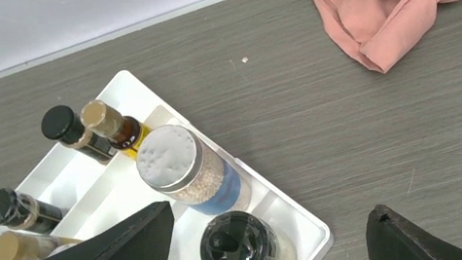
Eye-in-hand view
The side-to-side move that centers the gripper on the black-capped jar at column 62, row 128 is 225 mm left.
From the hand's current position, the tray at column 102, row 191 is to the left.
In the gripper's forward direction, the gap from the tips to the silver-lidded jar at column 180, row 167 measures 137 mm.
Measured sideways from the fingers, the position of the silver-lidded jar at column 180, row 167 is 74 mm left.
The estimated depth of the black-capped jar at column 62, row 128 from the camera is 453 mm.
